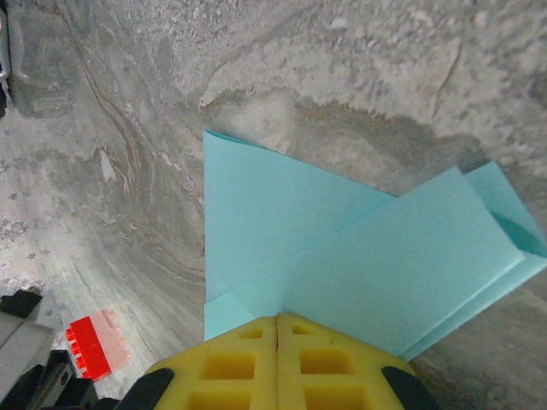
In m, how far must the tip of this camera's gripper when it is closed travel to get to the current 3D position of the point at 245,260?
0.023

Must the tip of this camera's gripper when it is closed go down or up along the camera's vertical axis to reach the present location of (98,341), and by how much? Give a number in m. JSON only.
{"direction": "down", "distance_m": 0.109}

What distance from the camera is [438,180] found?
2.12 inches

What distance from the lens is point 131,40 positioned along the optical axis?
12.3 centimetres

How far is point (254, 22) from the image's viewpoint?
0.246ft

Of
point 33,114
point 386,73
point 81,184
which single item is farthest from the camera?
point 33,114

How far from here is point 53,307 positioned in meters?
0.635

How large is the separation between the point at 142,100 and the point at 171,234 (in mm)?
55

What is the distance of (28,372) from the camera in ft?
0.338

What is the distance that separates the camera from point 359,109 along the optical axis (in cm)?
6.1

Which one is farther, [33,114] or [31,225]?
[31,225]

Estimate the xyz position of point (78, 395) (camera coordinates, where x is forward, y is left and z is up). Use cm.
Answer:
(17.0, 10.1, -9.8)

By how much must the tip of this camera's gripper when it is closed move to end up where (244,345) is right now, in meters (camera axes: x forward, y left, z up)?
(-0.020, 0.008, 0.005)

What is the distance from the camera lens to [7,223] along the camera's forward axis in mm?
600

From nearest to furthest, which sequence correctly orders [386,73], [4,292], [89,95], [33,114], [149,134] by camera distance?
[386,73] < [149,134] < [89,95] < [33,114] < [4,292]

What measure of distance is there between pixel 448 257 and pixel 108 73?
153 mm

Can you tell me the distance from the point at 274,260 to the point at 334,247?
0.022m

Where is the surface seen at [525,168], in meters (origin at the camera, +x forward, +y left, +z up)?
(0.045, -0.034, 0.005)

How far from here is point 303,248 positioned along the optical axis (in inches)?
3.20

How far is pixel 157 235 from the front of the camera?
0.151m

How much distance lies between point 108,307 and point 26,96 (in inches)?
8.63

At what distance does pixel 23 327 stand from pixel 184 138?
0.078m

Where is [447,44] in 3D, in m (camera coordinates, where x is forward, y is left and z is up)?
(0.048, -0.025, 0.023)

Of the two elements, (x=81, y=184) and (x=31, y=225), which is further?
(x=31, y=225)

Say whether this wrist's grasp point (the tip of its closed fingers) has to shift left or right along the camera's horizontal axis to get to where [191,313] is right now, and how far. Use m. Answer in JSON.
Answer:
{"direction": "left", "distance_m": 0.037}

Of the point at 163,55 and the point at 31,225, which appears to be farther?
the point at 31,225
